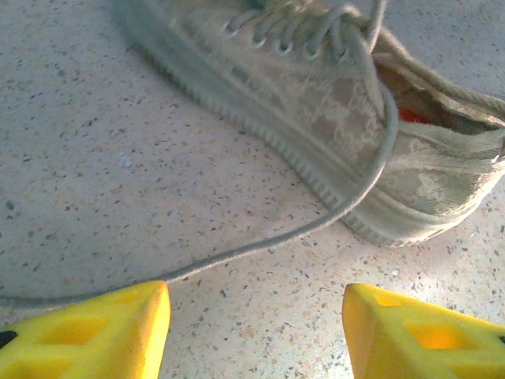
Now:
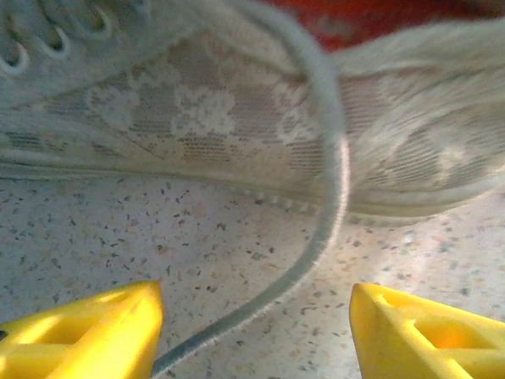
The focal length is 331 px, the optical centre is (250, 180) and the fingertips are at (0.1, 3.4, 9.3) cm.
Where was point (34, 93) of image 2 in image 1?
[257, 58]
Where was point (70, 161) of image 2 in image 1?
[252, 96]
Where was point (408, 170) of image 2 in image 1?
[404, 185]
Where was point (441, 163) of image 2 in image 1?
[418, 190]
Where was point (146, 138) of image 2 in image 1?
[301, 107]
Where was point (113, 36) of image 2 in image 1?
[316, 59]
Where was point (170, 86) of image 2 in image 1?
[323, 93]
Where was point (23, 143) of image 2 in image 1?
[237, 74]
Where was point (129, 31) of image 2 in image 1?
[324, 62]
